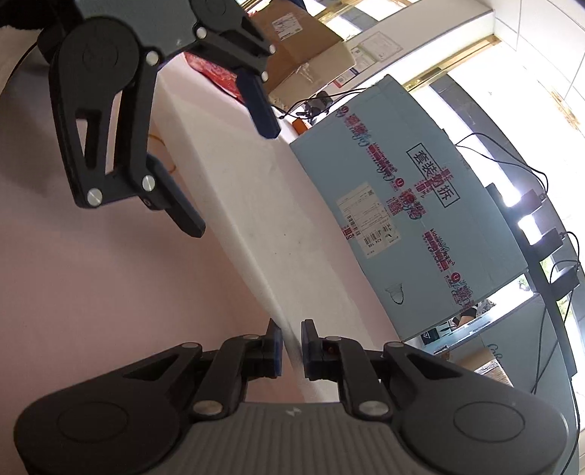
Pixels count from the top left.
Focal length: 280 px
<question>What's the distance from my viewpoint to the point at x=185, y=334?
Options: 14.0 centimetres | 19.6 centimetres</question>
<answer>14.0 centimetres</answer>
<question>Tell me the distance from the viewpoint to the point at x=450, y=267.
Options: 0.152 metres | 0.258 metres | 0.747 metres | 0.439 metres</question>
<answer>0.439 metres</answer>
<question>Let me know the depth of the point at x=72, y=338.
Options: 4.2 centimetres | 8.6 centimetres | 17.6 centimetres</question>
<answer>8.6 centimetres</answer>
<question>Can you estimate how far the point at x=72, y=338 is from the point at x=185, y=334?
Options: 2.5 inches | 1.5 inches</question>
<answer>2.5 inches</answer>
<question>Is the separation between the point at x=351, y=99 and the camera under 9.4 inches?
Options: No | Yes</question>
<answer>No</answer>
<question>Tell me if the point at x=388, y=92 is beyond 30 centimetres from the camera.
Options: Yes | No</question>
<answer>Yes</answer>
